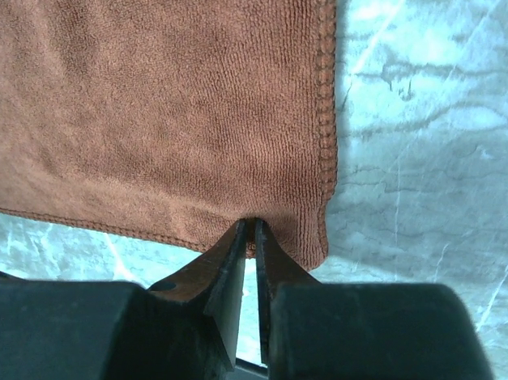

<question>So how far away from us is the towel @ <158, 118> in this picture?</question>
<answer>134 mm</answer>
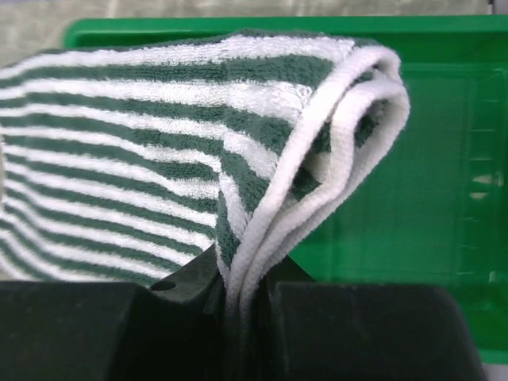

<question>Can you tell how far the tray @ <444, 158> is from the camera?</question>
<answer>270 mm</answer>
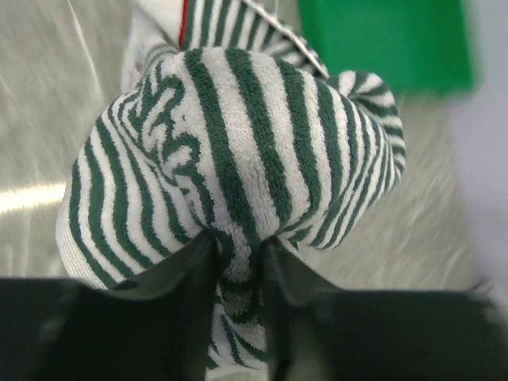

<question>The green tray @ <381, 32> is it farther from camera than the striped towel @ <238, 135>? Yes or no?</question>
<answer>Yes</answer>
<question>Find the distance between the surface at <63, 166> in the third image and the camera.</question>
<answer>335 mm</answer>
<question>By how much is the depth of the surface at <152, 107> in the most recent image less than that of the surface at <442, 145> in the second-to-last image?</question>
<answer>139 mm</answer>
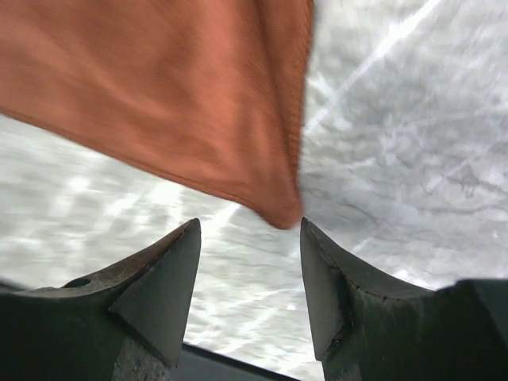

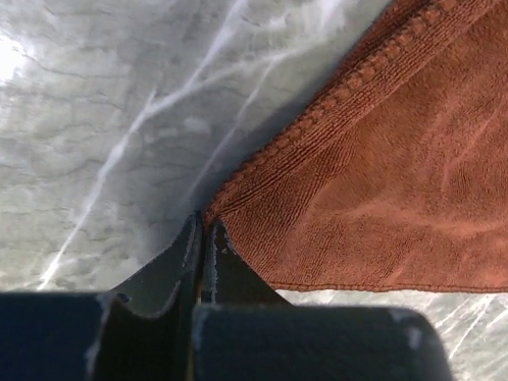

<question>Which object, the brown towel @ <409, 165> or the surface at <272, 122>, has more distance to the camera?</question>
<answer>The brown towel @ <409, 165></answer>
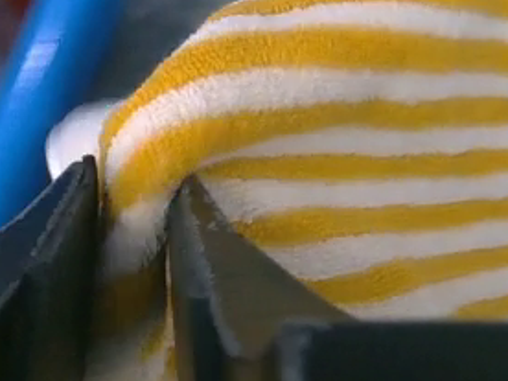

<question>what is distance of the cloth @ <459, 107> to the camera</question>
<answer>206 mm</answer>
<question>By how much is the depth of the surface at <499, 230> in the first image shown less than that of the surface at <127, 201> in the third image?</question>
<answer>40 mm</answer>
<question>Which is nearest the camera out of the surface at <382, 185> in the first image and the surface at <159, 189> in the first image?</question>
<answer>The surface at <382, 185> in the first image</answer>
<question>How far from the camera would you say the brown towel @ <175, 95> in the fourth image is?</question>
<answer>160 mm</answer>
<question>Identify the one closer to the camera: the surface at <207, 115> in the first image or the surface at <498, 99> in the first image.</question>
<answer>The surface at <498, 99> in the first image</answer>
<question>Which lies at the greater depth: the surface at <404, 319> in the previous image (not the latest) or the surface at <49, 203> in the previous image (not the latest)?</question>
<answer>The surface at <49, 203> in the previous image (not the latest)</answer>
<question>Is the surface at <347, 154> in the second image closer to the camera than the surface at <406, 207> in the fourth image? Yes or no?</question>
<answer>Yes</answer>
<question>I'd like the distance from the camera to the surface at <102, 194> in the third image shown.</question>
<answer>156 mm</answer>
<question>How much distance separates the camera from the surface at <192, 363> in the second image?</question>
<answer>54 mm</answer>
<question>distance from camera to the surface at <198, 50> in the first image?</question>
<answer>113 mm</answer>
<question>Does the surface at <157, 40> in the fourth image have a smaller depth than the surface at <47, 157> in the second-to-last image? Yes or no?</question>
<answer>No</answer>
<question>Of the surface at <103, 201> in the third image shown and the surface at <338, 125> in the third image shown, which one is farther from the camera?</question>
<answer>The surface at <103, 201> in the third image shown</answer>
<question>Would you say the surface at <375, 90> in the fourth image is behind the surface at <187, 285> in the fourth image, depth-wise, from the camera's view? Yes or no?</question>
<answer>Yes</answer>
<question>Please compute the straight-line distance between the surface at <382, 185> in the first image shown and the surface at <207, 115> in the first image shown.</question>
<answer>73 mm</answer>
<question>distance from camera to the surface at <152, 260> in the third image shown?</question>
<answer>151 mm</answer>
